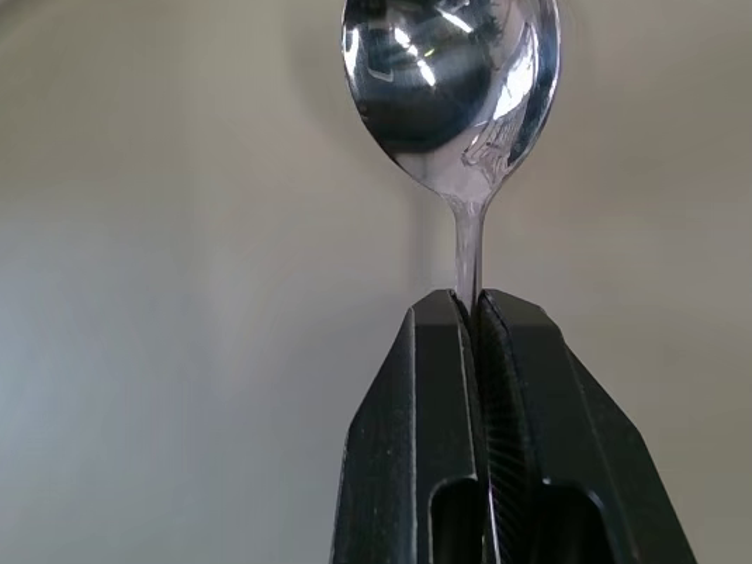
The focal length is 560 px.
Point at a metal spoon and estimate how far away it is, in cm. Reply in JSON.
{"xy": [450, 17], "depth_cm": 10.0}
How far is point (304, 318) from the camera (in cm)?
12.1
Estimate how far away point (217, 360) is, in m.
0.124
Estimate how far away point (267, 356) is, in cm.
12.1
